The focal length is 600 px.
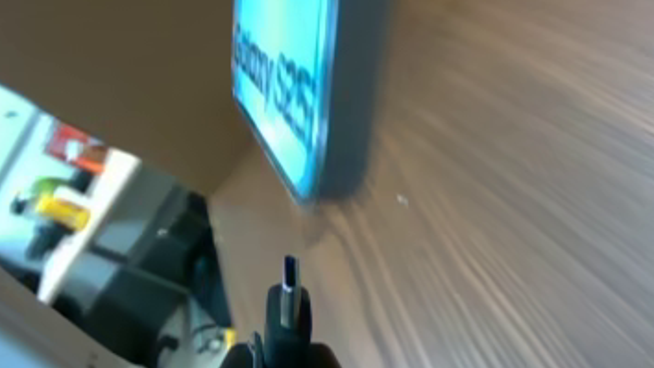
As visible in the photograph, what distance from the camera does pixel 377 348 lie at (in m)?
0.50

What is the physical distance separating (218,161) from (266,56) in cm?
85.2

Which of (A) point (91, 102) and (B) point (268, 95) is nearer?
(B) point (268, 95)

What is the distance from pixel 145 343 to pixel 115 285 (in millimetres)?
324

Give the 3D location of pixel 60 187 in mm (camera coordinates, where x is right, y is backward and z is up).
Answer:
(-1157, -2516, -16)

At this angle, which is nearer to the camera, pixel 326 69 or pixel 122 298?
pixel 326 69

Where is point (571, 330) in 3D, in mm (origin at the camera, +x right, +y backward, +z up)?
(144, -370, -86)

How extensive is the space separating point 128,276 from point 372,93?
2.81 metres

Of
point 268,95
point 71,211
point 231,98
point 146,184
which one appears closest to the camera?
point 268,95

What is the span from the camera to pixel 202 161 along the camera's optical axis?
3.018ft

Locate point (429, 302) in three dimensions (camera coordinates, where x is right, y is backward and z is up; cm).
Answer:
(7.8, -47.3, -9.0)

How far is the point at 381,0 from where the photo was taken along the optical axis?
6.4 centimetres

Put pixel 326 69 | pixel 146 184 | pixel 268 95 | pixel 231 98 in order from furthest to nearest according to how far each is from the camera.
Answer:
1. pixel 146 184
2. pixel 231 98
3. pixel 268 95
4. pixel 326 69

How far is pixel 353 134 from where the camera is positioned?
0.226ft

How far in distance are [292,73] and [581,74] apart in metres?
0.42

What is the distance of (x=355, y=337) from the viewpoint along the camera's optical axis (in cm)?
52.7

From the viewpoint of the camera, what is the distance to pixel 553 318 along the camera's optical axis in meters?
0.38

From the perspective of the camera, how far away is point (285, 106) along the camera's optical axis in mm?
80

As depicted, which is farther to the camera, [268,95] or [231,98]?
[231,98]

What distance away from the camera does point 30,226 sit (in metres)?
2.77

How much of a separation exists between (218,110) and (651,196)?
0.63 m

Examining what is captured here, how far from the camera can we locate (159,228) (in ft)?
8.81

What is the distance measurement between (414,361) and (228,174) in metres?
0.55
